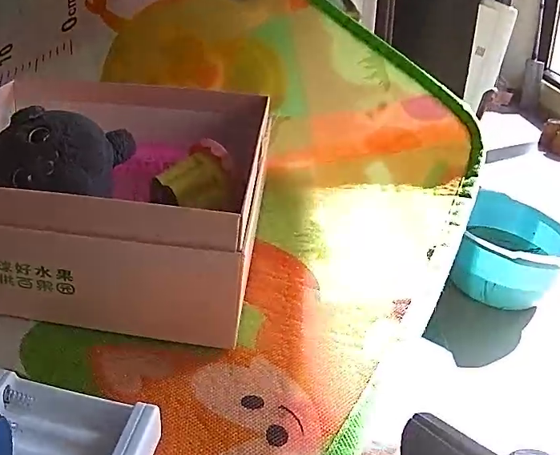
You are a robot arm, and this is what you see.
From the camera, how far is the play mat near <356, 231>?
0.379 m
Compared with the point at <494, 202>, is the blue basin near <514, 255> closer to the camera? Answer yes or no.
Yes
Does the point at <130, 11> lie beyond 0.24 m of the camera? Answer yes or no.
Yes
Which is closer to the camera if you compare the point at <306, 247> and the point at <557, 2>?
The point at <306, 247>
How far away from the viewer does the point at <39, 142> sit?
0.257 m
